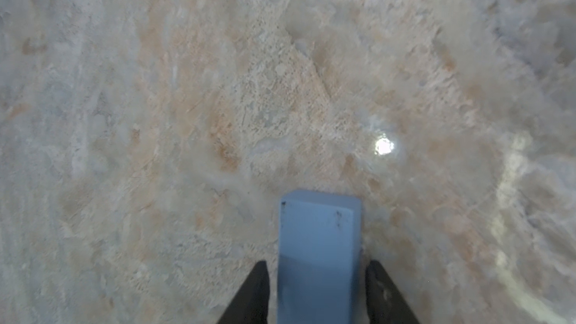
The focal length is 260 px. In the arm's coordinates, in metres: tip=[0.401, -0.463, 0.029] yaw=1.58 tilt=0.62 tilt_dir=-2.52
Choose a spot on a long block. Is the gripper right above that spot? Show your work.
Long block: at (317, 233)
Going straight down, the gripper lands at: (318, 270)
Gap right in the picture ≈ 0.002 m
Gap up in the picture ≈ 0.015 m
Picture right, in the arm's axes = (cos(yaw), sin(yaw)) = (cos(1.58), sin(1.58)) = (-0.009, 1.000)
Picture up, in the arm's axes = (-sin(yaw), cos(yaw)) = (-1.000, -0.009)
Move = gap right · picture right + gap up · picture up = 0.002 · (-0.009, 1.000) + 0.015 · (-1.000, -0.009) = (-0.015, 0.002) m
Goal = tip + move = (0.401, -0.463) + (-0.015, 0.002) = (0.386, -0.461) m
Length of the move = √((-0.015)² + 0.002²) = 0.015 m
Lined up (within 0.02 m)? 0.015 < 0.02, so yes
